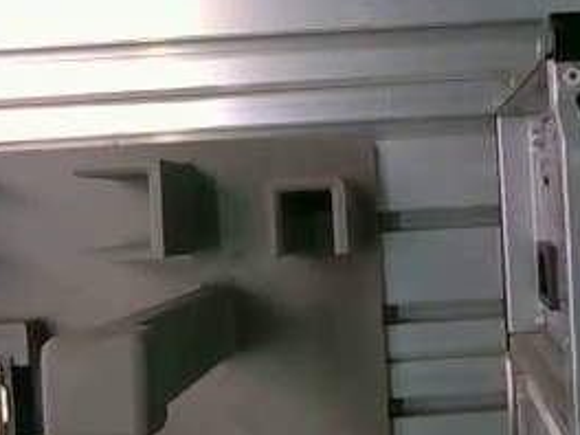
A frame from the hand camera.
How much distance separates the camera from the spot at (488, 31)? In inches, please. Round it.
14 inches.
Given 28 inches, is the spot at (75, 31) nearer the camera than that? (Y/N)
Y.
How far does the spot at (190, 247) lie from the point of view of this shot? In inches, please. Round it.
15 inches.
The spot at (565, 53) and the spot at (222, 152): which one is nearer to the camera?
The spot at (565, 53).
